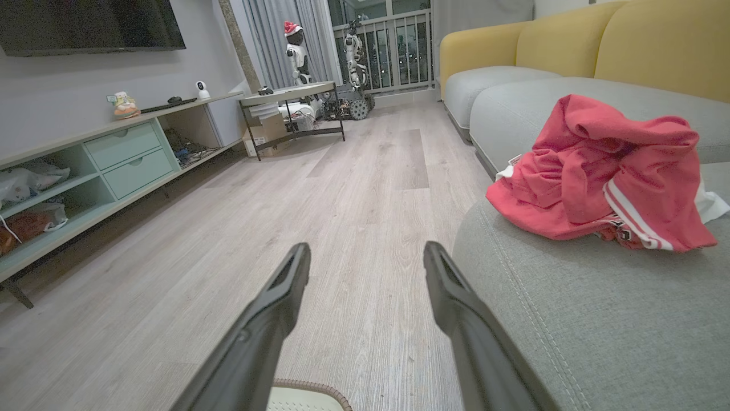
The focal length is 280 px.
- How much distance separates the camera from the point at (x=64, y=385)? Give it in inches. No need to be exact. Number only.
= 28
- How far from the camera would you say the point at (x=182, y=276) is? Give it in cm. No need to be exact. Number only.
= 105
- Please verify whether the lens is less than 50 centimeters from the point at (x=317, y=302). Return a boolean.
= false
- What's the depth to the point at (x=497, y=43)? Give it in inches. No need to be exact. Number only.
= 96
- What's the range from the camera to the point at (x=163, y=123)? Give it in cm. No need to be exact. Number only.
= 206
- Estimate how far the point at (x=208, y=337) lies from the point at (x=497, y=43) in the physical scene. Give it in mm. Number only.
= 2900
